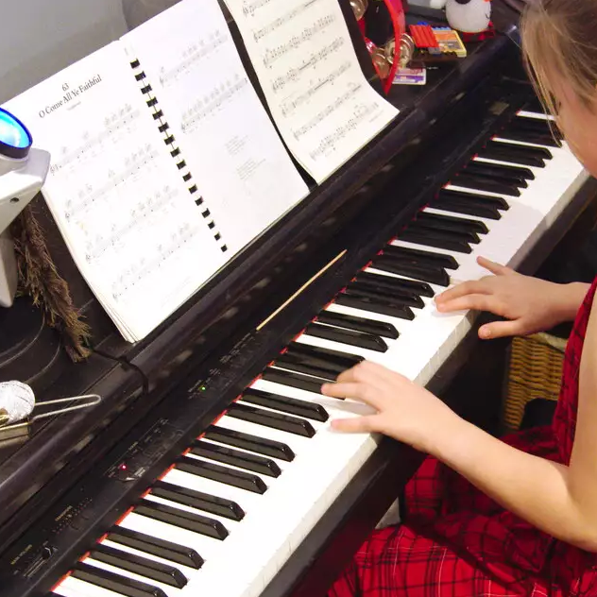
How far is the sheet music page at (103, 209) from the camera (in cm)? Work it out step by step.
Edge pixels: (53, 74), (176, 310)
True size: about 32.3 cm
Size in the image = sqrt((176 - 53)^2 + (310 - 74)^2) = 266 px
Focal length: about 1170 px
Distance from the camera = focal length * true size / size in the image = 1170 * 32.3 / 266 = 142.1 cm
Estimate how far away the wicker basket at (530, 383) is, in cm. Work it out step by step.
Edge pixels: (532, 334), (517, 429)
True size: about 20.3 cm
Size in the image = sqrt((532 - 517)^2 + (429 - 334)^2) = 96 px
Distance from the camera = focal length * true size / size in the image = 1170 * 20.3 / 96 = 247.4 cm
